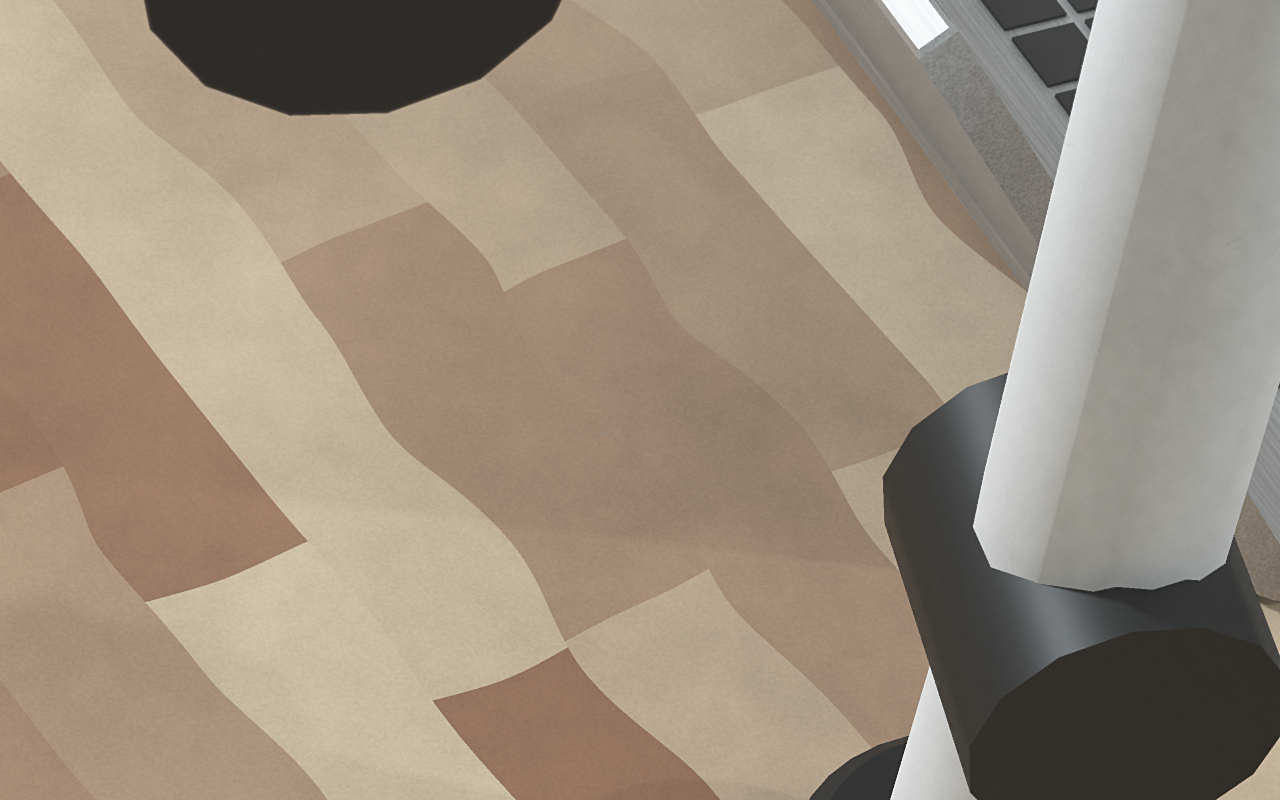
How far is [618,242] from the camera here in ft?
3.379

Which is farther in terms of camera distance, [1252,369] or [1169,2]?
[1252,369]

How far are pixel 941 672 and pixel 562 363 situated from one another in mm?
205

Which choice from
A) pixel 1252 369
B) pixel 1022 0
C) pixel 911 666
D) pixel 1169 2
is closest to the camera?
pixel 1169 2

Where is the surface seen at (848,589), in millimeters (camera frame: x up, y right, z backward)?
(-38, 41, -971)

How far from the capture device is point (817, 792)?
892mm

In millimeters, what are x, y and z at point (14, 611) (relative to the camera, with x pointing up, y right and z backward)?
(-40, -119, -935)

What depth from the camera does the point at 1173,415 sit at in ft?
2.508

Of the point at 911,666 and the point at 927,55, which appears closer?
the point at 927,55

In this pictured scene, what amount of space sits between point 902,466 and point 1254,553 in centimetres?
15.1

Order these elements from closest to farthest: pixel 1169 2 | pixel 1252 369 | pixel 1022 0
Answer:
pixel 1169 2 → pixel 1252 369 → pixel 1022 0

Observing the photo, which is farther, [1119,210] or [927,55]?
[927,55]

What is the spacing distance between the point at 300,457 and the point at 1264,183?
11.68 inches

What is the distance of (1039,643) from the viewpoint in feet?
2.600

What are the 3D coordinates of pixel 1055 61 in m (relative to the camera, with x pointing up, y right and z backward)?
(0.074, 0.091, -1.070)

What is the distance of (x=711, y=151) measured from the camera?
1.054 meters

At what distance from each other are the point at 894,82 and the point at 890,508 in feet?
0.626

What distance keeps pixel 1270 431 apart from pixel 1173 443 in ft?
0.779

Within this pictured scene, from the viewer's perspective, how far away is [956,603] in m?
0.811

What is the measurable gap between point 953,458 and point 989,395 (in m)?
0.012

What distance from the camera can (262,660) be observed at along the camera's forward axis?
3.071ft

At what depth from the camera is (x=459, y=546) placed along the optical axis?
37.95 inches

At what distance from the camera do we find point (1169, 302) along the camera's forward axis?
2.448 ft
